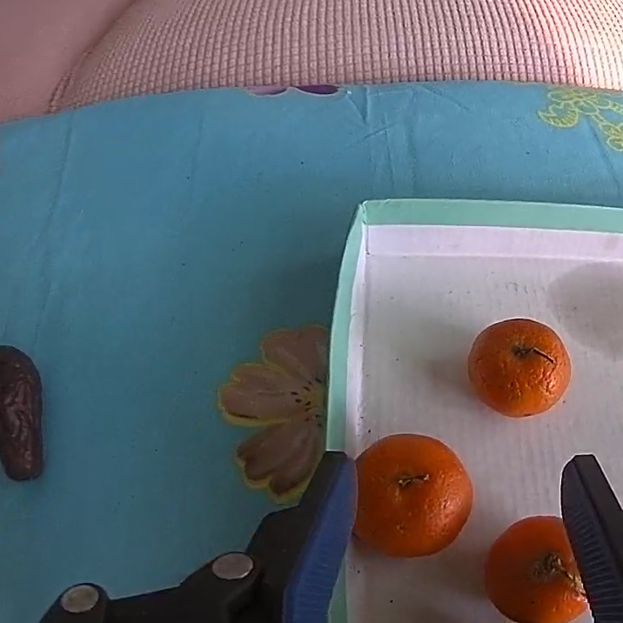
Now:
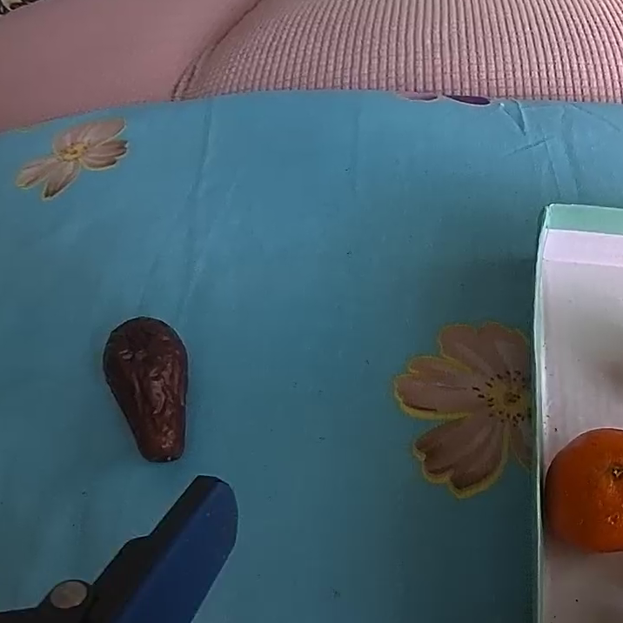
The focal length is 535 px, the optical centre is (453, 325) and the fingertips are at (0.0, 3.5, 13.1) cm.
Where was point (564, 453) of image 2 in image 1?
[359, 461]
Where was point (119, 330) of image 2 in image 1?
out of view
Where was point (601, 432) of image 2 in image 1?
[393, 439]
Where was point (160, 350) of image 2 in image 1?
[12, 377]
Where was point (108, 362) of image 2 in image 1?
out of view
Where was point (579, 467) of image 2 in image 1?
[369, 476]
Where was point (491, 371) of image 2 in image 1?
[309, 374]
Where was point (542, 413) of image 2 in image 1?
[353, 417]
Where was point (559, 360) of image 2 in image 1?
[376, 360]
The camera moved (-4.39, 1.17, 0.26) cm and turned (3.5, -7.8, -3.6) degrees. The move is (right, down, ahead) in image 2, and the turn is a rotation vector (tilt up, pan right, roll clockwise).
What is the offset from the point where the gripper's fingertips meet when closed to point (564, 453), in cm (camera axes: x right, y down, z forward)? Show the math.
Match in image 1: (359, 461)
Lens distortion: small
Corrected for the turn = (359, 461) rotated by (-3.5, 7.8, 3.6) degrees = (422, 490)
Disparity in x = 422 - 564 = -142 px
Pixels from centre = 422 - 453 = -31 px
Depth = (focal length * move right - pixels from centre * move ahead) / disparity = (535 * (-4.39) - (-31) * 0.26) / (-142) = (-2348.65 - (-8.06)) / (-142) = -2340.59 / (-142) = 16.5 cm
Right of the camera ~ 3.5 cm
Down from the camera ~ 4.1 cm
Offset = (right, down, depth) - fingertips = (3.5, 4.1, 16.5) - (0.0, 3.5, 13.1) = (3.5, 0.6, 3.4) cm
Is that point where the fingertips would close? no
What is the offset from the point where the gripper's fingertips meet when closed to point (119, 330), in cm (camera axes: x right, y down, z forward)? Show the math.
Match in image 1: out of view, so can't triangulate
Estimated depth ~ 17.5 cm
Right of the camera ~ -12.7 cm
Down from the camera ~ 0.2 cm
Offset = (right, down, depth) - fingertips = (-12.7, 0.2, 17.5) - (0.0, 3.5, 13.1) = (-12.7, -3.3, 4.4) cm
Is that point where the fingertips would close? no
